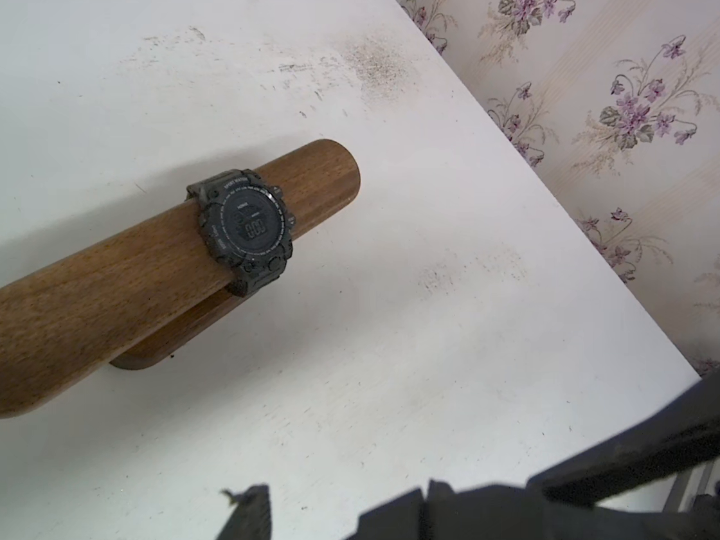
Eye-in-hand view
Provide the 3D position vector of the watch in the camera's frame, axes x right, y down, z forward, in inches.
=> -2.2, -0.6, 9.6
